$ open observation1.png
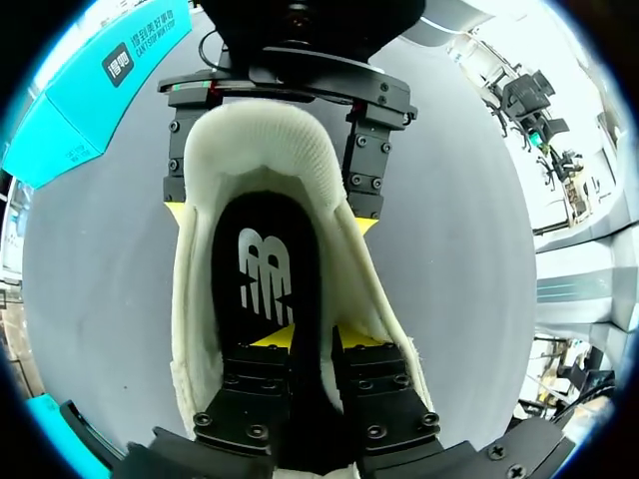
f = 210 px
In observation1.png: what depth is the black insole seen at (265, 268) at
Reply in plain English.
Roughly 11.2 cm from the viewpoint.
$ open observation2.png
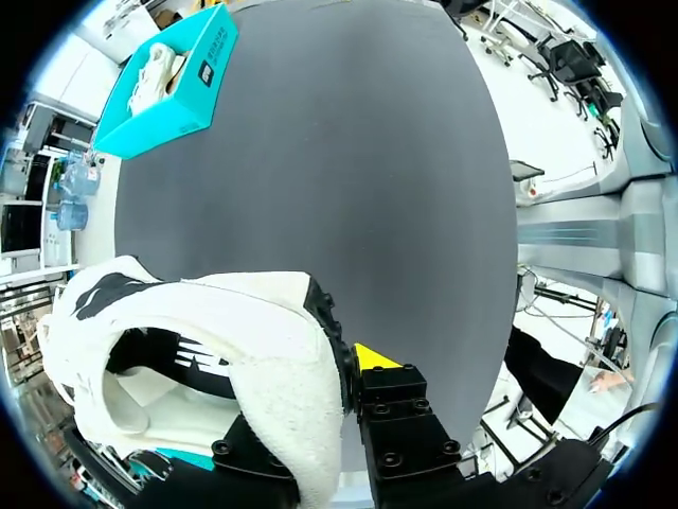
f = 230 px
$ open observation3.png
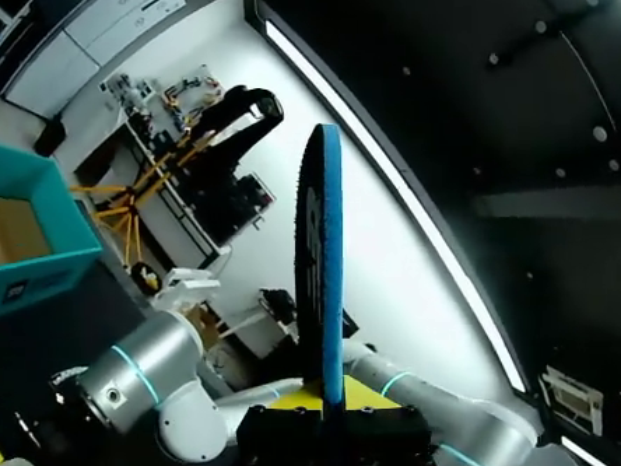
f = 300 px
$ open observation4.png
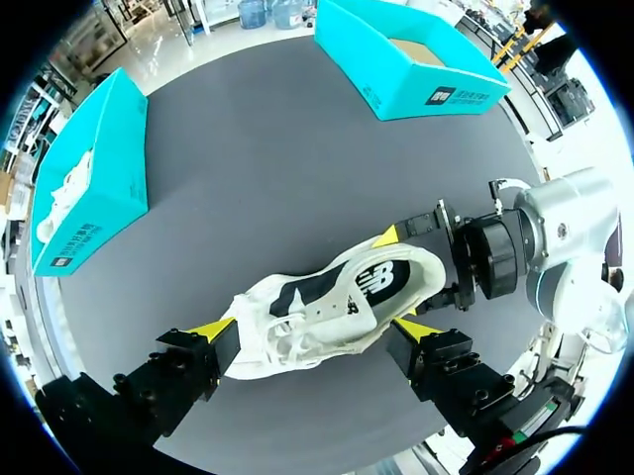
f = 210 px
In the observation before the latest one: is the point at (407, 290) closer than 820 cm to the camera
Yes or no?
yes
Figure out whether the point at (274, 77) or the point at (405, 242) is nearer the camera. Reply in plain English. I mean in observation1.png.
The point at (274, 77) sits closer.
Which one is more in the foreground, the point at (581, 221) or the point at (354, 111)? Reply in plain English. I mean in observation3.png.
The nearer one is the point at (581, 221).
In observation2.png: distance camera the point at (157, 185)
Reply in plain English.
It's roughly 35.8 cm from the lens.
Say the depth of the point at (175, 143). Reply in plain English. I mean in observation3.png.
249.1 cm from the camera.
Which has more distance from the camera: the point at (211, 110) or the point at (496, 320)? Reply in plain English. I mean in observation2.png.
It's the point at (496, 320).
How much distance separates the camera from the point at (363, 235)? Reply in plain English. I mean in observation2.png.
37.4 cm, roughly.
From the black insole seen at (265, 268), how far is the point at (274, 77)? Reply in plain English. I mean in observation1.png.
They're about 9.6 cm apart.
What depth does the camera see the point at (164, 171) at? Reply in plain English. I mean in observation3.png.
Its depth is about 242.7 cm.
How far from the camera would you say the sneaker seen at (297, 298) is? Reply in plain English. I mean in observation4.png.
The sneaker seen at (297, 298) sits about 20.3 cm away.
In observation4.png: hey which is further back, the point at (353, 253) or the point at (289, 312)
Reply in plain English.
Looks like the point at (353, 253).
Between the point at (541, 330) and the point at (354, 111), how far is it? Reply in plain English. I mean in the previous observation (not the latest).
The distance is about 372.8 cm.
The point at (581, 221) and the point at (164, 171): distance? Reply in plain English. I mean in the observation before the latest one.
It comes to 369.0 cm.
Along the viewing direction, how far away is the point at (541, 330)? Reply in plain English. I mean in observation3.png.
Its depth is about 298.4 cm.
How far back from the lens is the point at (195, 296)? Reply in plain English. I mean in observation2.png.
It's roughly 7.5 cm from the lens.
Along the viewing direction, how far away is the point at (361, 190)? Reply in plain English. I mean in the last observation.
28.9 cm.
